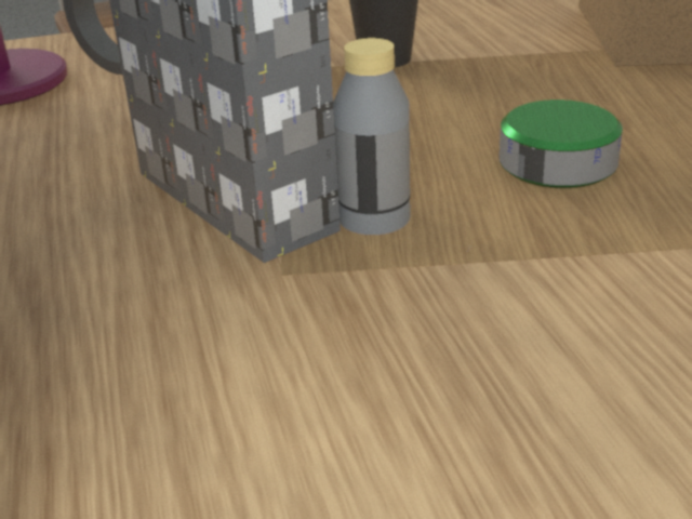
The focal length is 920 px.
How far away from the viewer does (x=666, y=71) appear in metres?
0.819

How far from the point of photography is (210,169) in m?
0.586

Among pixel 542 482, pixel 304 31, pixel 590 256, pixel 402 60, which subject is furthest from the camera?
pixel 402 60

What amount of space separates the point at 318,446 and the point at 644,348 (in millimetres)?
182

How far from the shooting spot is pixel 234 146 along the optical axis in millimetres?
548

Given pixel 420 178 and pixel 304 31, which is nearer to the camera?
pixel 304 31

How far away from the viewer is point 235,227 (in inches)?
23.11

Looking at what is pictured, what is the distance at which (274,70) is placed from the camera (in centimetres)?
51.9

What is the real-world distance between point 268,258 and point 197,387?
0.405 ft

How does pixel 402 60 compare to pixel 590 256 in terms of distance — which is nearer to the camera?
pixel 590 256

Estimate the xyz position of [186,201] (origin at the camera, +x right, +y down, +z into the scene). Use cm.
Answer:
(-11.0, -4.0, 63.6)

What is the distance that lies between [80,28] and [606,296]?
502 mm

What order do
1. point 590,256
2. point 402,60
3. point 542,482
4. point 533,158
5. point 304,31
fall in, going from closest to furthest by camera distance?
point 542,482 < point 304,31 < point 590,256 < point 533,158 < point 402,60

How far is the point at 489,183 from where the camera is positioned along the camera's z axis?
0.651m

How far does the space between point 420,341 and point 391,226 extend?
0.119 m

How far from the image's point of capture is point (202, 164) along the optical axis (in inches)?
23.33

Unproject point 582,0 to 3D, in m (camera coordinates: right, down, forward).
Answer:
(0.249, -0.273, 0.970)

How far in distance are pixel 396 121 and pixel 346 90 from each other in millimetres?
36

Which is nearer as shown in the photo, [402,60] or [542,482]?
[542,482]

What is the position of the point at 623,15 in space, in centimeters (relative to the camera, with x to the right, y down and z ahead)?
(24.5, -21.5, 81.1)

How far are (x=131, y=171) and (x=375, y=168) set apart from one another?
219mm

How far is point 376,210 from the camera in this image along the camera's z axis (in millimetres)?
587

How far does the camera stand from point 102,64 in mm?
784
